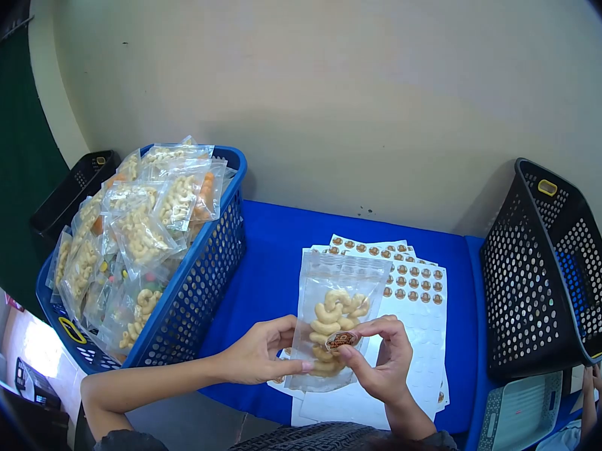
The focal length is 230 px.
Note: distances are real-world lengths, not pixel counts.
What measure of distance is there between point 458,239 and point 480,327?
0.33 meters

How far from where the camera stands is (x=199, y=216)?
37.4cm

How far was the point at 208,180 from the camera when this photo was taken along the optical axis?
1.354ft

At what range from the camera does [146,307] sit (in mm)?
269

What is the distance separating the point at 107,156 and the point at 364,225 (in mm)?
1220

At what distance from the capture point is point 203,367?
19.0 centimetres

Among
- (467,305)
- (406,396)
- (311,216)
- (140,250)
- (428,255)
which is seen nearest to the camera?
(406,396)

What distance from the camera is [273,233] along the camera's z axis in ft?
2.36

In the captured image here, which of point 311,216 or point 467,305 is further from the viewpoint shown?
point 311,216

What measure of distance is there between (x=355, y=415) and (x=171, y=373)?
420mm

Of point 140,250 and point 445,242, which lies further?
point 445,242

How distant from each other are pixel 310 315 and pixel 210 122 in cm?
63.5

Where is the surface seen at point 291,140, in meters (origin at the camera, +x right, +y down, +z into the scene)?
(-0.028, -0.233, 0.608)

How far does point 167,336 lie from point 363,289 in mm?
322

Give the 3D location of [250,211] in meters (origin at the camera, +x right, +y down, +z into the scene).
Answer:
(-0.174, -0.047, 0.779)

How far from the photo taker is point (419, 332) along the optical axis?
49.3 cm

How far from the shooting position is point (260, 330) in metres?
0.22

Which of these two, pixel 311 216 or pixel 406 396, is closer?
pixel 406 396

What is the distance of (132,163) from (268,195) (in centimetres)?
45.3

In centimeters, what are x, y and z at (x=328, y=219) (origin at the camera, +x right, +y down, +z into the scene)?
(9.1, -2.0, 76.2)

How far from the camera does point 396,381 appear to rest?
0.603 feet

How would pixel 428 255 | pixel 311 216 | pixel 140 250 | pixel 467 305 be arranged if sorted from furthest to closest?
pixel 311 216, pixel 428 255, pixel 467 305, pixel 140 250

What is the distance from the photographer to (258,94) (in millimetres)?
538
